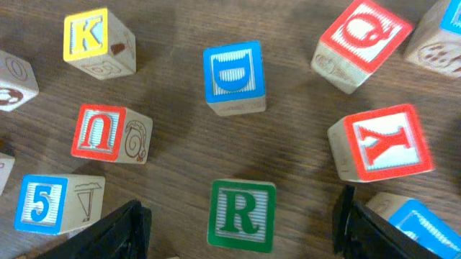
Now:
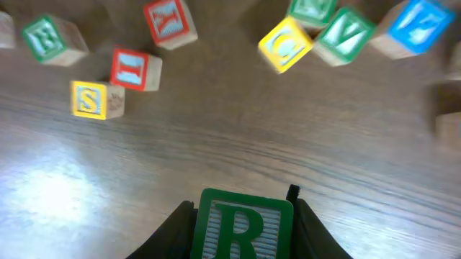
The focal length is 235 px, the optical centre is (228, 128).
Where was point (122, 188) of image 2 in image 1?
out of view
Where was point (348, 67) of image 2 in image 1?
out of view
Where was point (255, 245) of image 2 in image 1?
on the gripper
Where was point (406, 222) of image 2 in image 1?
out of view
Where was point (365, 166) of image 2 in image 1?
out of view
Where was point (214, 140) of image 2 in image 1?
out of view
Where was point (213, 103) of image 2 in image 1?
out of view
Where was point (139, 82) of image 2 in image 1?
out of view
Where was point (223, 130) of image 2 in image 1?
out of view
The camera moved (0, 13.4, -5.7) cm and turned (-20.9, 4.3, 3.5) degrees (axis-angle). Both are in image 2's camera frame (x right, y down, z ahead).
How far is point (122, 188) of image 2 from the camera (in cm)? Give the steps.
Same point in image 1: out of view, so can't triangulate
Estimated depth ~ 25.0 cm
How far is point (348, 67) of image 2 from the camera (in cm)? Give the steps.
Same point in image 1: out of view, so can't triangulate
Estimated depth ~ 20.6 cm
